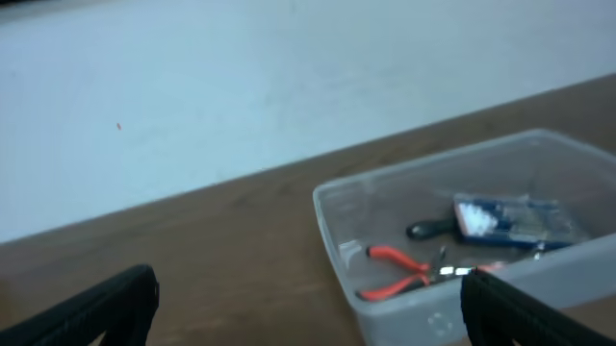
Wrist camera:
In this image, the depth of the container at column 533, row 163 is roughly 40.4 centimeters.
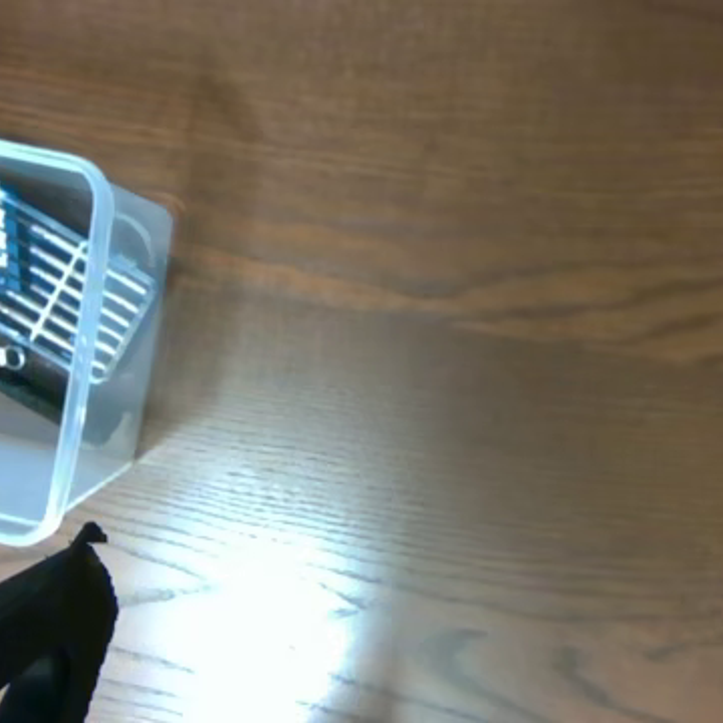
In this image, the depth of the silver wrench at column 7, row 358 is roughly 38.4 centimeters.
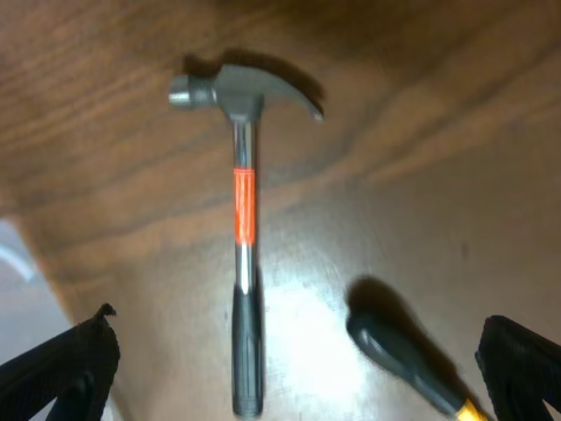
In this image, the depth of the black-handled screwdriver at column 387, row 346 is roughly 18.2 centimeters.
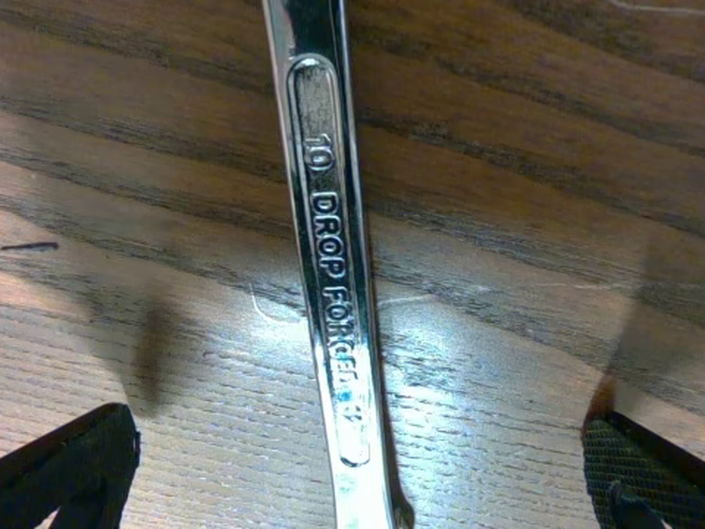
In this image, the depth of the silver wrench at column 307, row 34 is roughly 6.1 centimeters.
